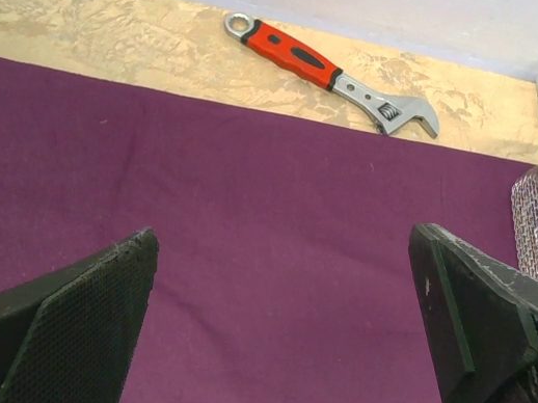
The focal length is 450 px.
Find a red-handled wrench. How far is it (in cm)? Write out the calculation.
Position in the image: (391, 110)
Edge pixels: (227, 32), (437, 132)
Apparent size = √((437 - 227)² + (132 - 32)²) = 233 px
Physical size ≈ 24.7 cm
Distance = focal length × physical size / apparent size = 450 × 24.7 / 233 = 47.7 cm
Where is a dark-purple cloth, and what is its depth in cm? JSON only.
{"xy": [33, 159], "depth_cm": 37.8}
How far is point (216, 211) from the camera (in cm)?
39.7
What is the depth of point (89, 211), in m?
0.372
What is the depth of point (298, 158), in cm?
43.6
